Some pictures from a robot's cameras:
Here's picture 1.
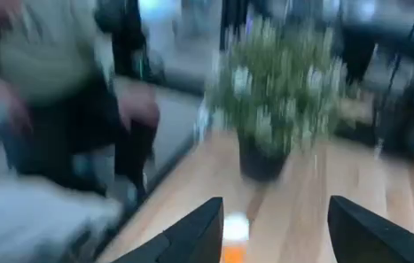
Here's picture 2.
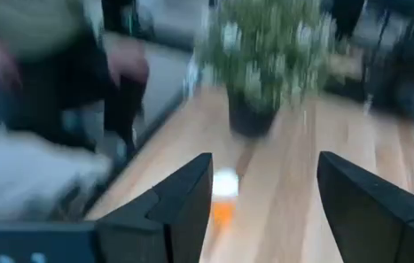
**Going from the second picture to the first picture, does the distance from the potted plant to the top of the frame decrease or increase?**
increase

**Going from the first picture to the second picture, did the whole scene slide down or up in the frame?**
up

